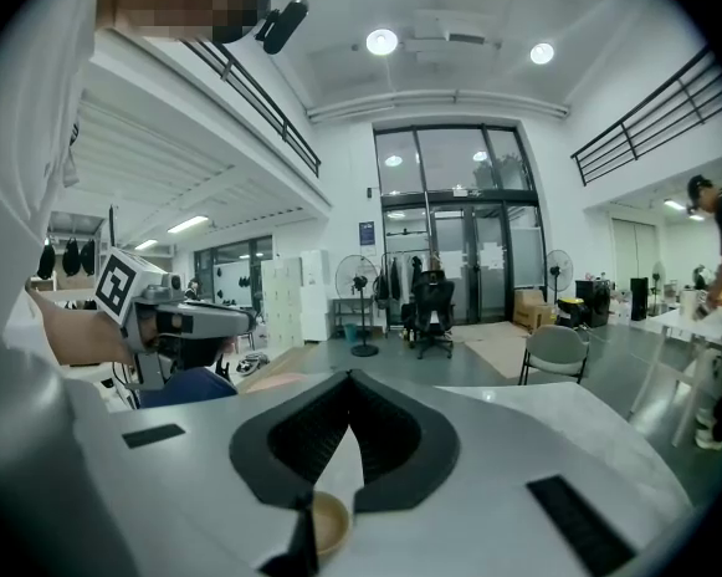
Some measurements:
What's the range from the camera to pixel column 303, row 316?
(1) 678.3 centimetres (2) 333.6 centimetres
(2)
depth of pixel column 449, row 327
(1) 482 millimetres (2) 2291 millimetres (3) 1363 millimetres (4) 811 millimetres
(2)
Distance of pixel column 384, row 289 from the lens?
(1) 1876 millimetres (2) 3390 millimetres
(2)
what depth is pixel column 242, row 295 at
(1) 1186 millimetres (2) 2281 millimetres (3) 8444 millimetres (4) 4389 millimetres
(4)
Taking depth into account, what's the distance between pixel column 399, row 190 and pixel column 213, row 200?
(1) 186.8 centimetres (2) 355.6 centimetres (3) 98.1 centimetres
(2)
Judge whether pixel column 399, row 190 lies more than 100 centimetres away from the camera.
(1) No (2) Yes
(2)
